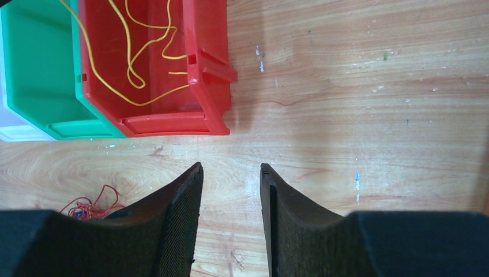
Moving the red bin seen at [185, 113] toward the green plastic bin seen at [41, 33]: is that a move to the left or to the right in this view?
left
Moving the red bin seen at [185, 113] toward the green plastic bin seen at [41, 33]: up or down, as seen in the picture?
up
